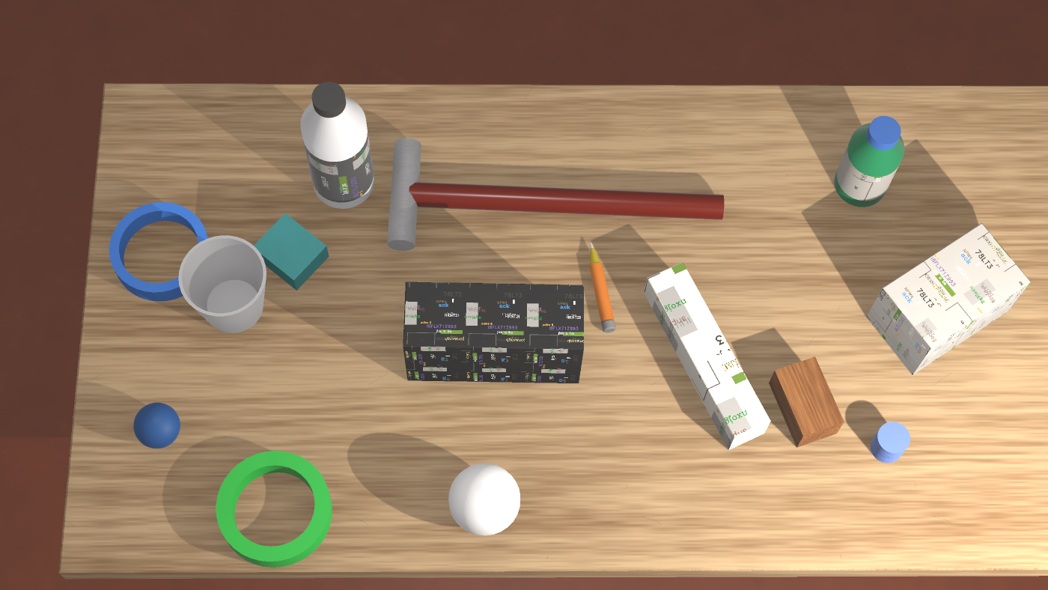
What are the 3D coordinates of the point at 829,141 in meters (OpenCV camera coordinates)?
(0.310, -0.155, 1.756)

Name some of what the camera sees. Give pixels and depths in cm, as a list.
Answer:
- ball (484, 499): 154.6 cm
- cup (224, 282): 168.3 cm

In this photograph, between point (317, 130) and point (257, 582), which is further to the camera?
point (257, 582)

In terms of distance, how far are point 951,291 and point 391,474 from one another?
550 mm

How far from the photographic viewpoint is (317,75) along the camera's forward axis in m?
2.474

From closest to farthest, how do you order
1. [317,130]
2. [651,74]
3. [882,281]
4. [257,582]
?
[317,130], [882,281], [257,582], [651,74]

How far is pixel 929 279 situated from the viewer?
63.74 inches

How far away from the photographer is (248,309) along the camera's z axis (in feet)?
5.261

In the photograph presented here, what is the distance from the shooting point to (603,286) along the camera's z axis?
1.680 meters

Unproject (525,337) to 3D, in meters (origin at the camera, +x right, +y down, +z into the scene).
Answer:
(0.002, 0.038, 1.570)

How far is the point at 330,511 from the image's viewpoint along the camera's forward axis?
62.59 inches

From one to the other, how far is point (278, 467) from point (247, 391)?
0.089m

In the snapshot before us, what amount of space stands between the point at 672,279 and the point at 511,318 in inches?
6.89

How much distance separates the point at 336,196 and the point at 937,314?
584 mm

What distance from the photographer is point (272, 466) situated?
1600 millimetres

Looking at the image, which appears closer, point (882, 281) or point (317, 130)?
point (317, 130)

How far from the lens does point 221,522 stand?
1575 millimetres

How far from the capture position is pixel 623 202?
5.578 feet
